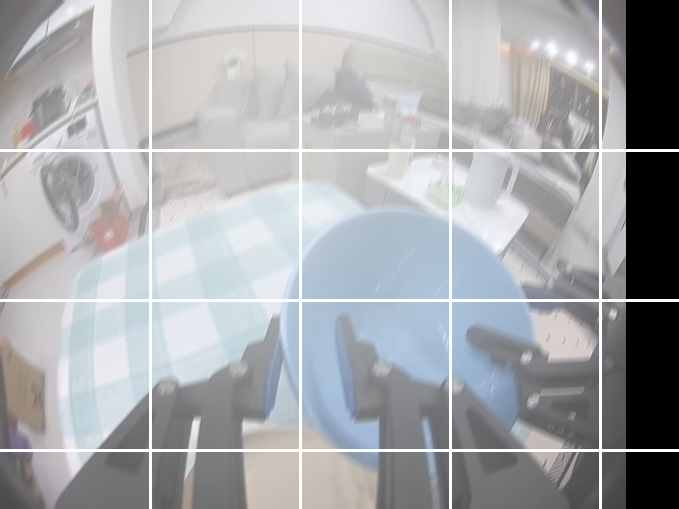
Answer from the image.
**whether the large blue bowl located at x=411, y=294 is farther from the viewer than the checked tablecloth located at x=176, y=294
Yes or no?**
no

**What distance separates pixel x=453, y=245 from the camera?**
approx. 6.4 in

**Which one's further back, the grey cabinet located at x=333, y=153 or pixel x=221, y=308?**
the grey cabinet located at x=333, y=153

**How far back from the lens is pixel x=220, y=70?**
approx. 54.2 in

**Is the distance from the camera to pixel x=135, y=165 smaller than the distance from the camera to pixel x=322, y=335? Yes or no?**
no

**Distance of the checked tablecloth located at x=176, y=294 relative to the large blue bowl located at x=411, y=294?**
approx. 13.3 in

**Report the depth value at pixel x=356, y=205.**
approx. 20.4 in

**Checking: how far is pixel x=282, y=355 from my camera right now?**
approx. 4.0 in

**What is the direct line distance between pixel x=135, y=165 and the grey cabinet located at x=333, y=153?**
approx. 52.3 in

